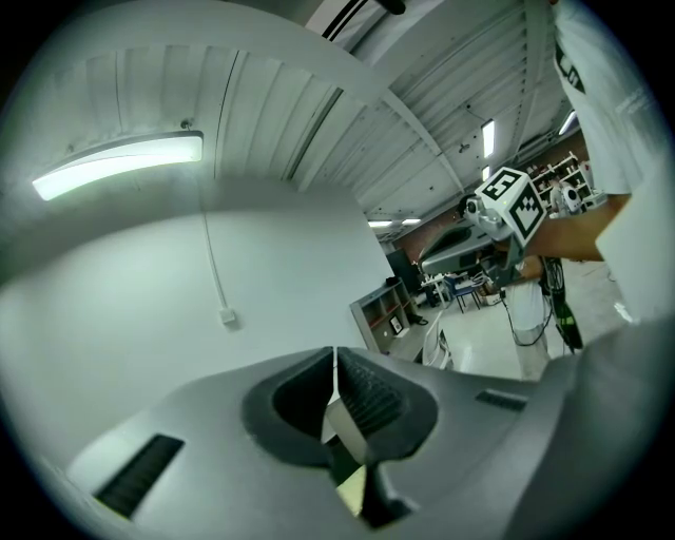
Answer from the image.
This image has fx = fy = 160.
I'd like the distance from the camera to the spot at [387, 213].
3.87 m
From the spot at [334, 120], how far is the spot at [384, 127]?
0.72 m
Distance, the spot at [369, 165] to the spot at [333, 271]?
1.62 m
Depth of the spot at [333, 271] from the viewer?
1.56 m
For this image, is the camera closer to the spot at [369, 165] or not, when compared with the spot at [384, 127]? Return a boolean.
False
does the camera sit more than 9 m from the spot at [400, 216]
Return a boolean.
False
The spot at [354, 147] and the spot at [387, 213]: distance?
2.56 m
